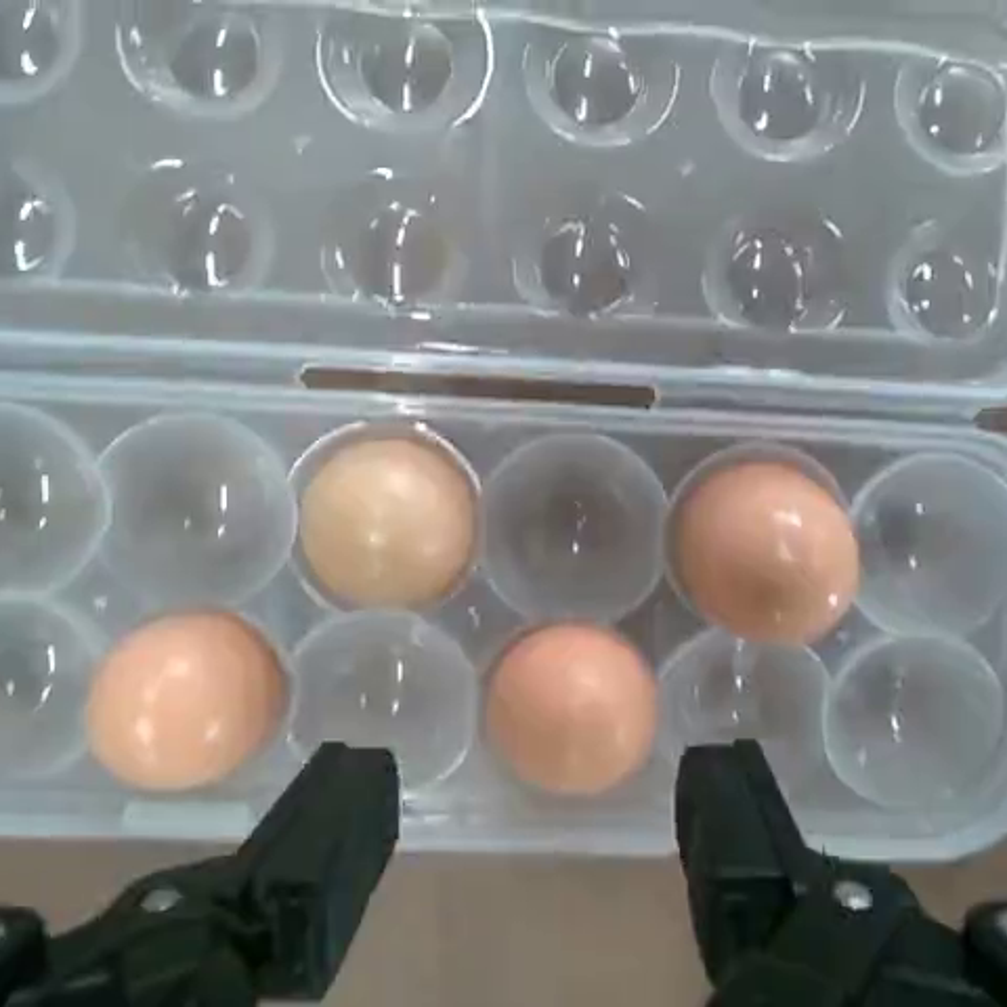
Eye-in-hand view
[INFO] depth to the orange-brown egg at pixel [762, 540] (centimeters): 18.8
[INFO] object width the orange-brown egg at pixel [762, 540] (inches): 1.7
